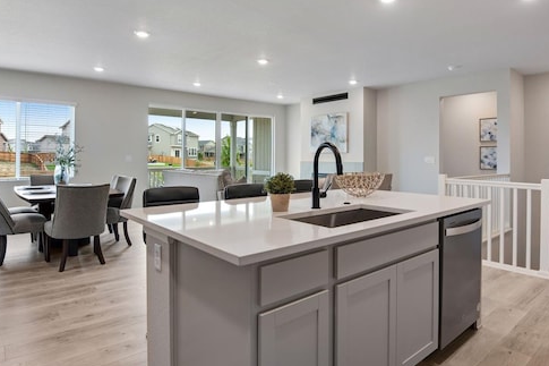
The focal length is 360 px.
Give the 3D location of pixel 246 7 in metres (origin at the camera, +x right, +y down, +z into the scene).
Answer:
(-0.26, -1.66, 3.34)

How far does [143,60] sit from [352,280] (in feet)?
16.2

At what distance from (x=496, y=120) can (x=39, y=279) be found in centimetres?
714

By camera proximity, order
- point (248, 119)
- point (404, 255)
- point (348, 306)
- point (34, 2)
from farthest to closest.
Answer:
point (248, 119), point (34, 2), point (404, 255), point (348, 306)

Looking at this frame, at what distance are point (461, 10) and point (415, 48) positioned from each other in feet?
4.01

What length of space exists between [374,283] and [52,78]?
692 cm

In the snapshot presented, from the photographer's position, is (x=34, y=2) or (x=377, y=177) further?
(x=34, y=2)

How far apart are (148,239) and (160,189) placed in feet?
2.32

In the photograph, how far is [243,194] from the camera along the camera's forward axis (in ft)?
9.29

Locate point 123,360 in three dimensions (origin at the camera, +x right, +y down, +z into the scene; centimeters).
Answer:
(-87, 103, 217)

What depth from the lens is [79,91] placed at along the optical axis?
669 centimetres

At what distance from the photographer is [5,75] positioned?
6069 mm

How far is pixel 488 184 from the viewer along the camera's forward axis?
12.7 ft

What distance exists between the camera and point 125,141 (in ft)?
23.8

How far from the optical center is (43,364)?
2.14 meters

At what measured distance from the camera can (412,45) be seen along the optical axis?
14.6ft

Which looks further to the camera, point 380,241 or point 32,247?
point 32,247

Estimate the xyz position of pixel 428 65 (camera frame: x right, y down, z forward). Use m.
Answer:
(2.40, -1.83, 5.40)

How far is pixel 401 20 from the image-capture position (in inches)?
142

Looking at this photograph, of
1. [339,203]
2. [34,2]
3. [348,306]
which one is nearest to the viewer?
[348,306]

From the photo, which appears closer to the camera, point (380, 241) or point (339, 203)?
point (380, 241)

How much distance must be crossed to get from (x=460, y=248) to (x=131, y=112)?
677 centimetres

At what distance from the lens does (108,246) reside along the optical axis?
483 cm
